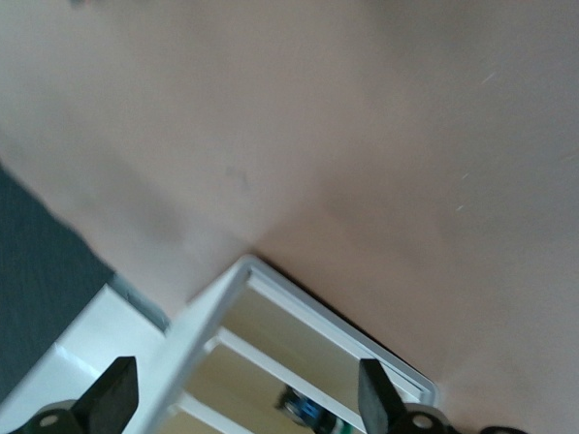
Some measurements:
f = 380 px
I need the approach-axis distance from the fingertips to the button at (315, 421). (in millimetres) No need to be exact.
Around 213 mm to go.

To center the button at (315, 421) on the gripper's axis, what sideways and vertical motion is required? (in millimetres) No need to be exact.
Move 56 mm right and 150 mm down.

